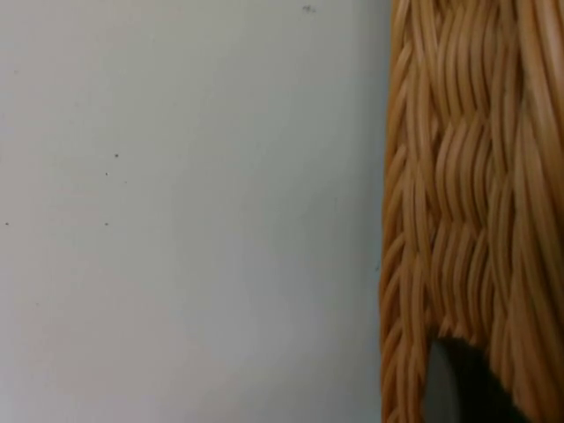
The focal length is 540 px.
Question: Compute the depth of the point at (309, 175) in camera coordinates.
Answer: The camera is 22.4 cm from the point at (309, 175).

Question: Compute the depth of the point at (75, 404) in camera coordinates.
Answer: The camera is 17.4 cm from the point at (75, 404).

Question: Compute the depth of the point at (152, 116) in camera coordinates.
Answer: The camera is 18.3 cm from the point at (152, 116).

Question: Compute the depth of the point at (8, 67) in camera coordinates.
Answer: The camera is 15.6 cm from the point at (8, 67).

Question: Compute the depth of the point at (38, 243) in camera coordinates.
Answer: The camera is 16.4 cm from the point at (38, 243).

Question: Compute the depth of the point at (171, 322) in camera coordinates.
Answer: The camera is 19.2 cm from the point at (171, 322).

